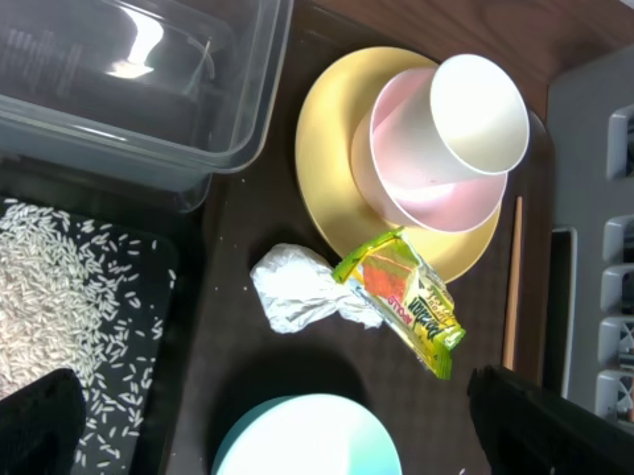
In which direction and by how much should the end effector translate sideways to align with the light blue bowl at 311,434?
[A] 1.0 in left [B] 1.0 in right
[B] 1.0 in right
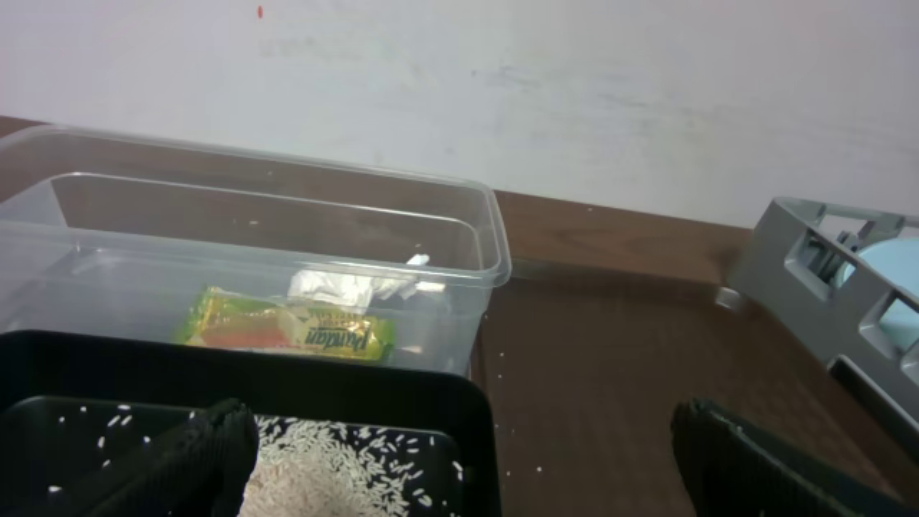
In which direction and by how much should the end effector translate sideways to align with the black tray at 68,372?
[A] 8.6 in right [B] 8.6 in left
[B] 8.6 in left
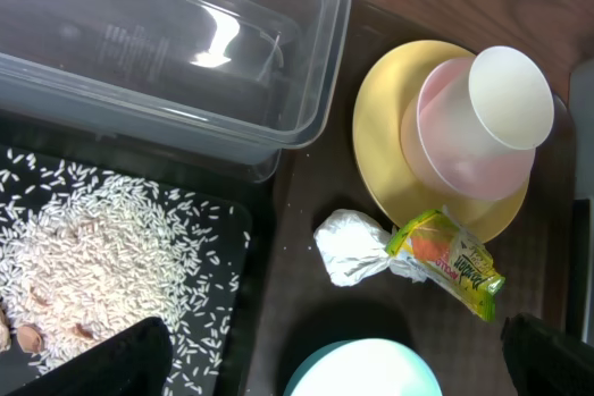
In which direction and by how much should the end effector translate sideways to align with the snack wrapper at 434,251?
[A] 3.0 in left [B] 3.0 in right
[B] 3.0 in right
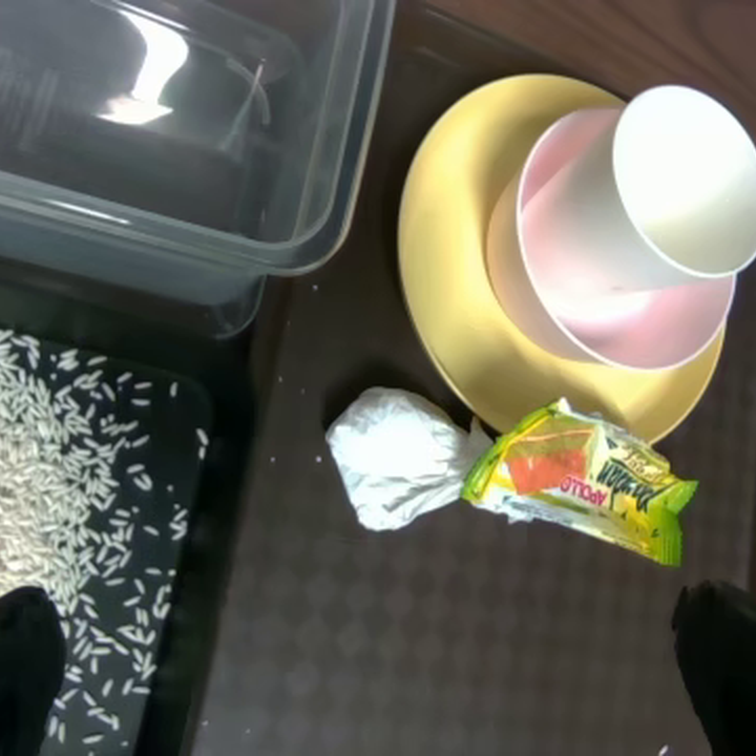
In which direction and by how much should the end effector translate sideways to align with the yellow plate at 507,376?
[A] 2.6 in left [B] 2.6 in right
[B] 2.6 in right
